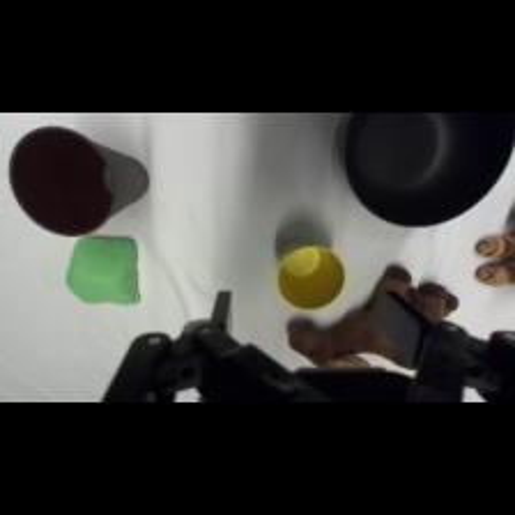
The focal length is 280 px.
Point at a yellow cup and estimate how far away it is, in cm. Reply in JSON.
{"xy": [311, 277], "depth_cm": 38.4}
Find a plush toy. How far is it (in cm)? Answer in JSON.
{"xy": [364, 329], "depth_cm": 37.4}
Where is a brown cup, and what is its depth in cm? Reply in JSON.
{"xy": [72, 178], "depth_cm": 31.3}
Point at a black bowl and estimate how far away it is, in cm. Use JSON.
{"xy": [428, 164], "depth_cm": 35.1}
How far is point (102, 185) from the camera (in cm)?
36.8
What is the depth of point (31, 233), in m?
0.390
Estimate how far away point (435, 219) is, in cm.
31.8
